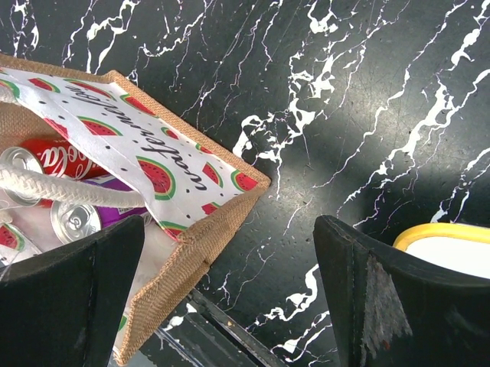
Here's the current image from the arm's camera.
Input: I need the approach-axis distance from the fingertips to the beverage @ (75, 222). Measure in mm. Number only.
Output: 58
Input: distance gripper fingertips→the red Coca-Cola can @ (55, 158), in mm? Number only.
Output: 199
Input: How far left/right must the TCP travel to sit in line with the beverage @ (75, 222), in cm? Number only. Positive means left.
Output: +13.5
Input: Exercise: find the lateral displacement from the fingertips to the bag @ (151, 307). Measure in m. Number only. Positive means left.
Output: +0.064
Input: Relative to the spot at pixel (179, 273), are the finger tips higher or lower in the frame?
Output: higher
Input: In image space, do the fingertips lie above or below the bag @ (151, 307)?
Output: above
